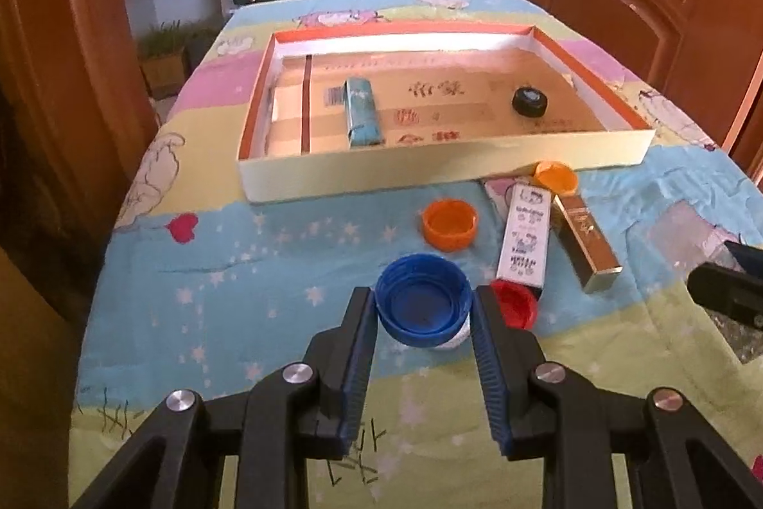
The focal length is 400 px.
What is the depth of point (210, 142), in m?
0.27
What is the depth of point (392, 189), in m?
0.25
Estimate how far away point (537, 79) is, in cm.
36.5
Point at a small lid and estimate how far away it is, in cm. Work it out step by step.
Location: (448, 223)
Edges: (422, 224), (476, 224)
Apparent size = 476 − 422 = 54 px
Physical size ≈ 3.1 cm
Distance = focal length × physical size / apparent size = 400 × 3.1 / 54 = 23.0 cm
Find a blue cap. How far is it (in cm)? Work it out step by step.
Location: (423, 293)
Edges: (422, 254), (422, 347)
Apparent size = 347 − 254 = 93 px
Physical size ≈ 3.0 cm
Distance = focal length × physical size / apparent size = 400 × 3.0 / 93 = 12.9 cm
